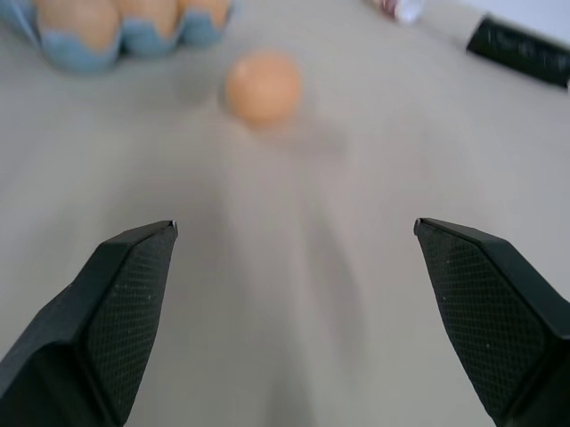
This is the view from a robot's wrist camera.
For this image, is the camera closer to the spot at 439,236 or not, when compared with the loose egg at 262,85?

Yes

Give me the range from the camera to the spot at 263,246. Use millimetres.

Approximately 155 mm

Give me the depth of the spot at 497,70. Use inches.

Approximately 15.0 in

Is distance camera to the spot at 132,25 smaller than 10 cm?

No

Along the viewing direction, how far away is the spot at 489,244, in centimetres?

Approximately 7.4 cm

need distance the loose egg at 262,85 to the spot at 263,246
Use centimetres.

Approximately 9.6 cm

